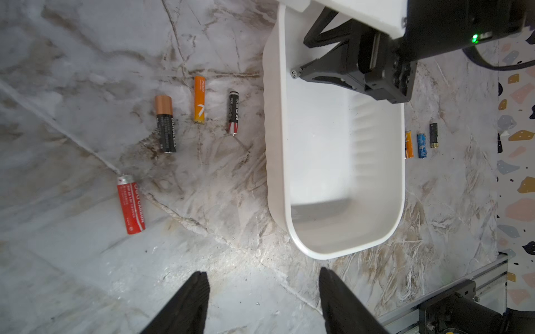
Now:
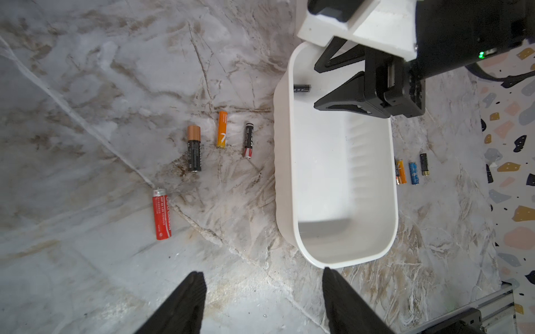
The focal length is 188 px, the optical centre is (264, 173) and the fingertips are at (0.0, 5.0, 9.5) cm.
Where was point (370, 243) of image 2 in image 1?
[372, 227]
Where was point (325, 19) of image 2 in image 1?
out of view
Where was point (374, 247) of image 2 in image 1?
[376, 231]
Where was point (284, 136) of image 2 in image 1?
[274, 109]
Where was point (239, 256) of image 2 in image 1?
[227, 245]
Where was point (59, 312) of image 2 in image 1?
[19, 318]
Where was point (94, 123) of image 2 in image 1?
[30, 94]
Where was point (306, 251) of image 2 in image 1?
[299, 241]
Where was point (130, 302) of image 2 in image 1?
[104, 301]
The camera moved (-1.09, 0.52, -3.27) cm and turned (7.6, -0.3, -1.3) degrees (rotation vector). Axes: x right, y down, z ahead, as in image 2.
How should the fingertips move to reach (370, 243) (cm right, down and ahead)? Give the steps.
Same point in image 1: (372, 227)
Lens distortion: small
With the camera's turn undone = (372, 227) rotated by (-7.6, 0.3, 1.3) degrees = (377, 258)
Shift in y = 258 - 243 = 15 px
Pixels from centre = 258 - 173 = 85 px
Depth = (focal length * move down - pixels from centre * move ahead) / shift = (188 * 0.52 - 85 * (-3.27)) / 15 = (97.76 - (-277.95)) / 15 = 375.71 / 15 = 25.0 cm
Right of the camera: about 14.1 cm
Down from the camera: about 8.7 cm
Offset = (right, down, depth) - fingertips = (14.1, 8.7, 25.0) - (0.0, 5.0, 9.5) = (14.1, 3.7, 15.5) cm
Between the fingers? no
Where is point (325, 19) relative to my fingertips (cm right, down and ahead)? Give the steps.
Same point in image 1: out of view, so can't triangulate
Depth by eye: about 11.4 cm
Right of the camera: about 3.7 cm
Down from the camera: about -8.8 cm
Offset = (right, down, depth) - fingertips = (3.7, -8.8, 11.4) - (0.0, 5.0, 9.5) = (3.7, -13.8, 1.9) cm
Between the fingers? no
